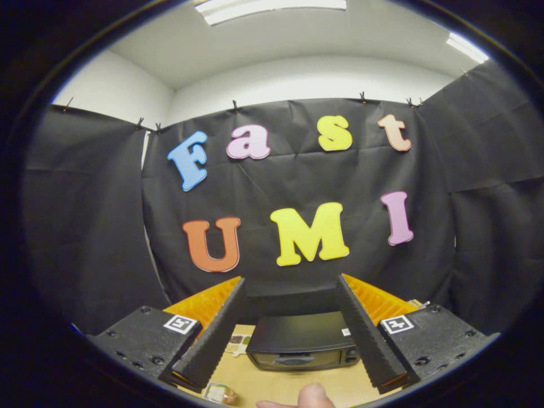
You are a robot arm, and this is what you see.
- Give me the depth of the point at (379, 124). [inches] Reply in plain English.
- Looking through the camera, the point at (379, 124) is about 39.3 inches away.
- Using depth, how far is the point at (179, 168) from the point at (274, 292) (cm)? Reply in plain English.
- The point at (179, 168) and the point at (274, 292) are 100.8 centimeters apart.
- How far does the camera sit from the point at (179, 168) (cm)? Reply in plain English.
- In this image, the depth of the point at (179, 168) is roughly 103.4 centimeters.
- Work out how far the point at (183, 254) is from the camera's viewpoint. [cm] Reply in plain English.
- The distance between the lens and the point at (183, 254) is 95.3 centimeters.
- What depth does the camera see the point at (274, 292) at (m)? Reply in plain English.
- Looking through the camera, the point at (274, 292) is about 0.887 meters away.
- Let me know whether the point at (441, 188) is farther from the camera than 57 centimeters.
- Yes
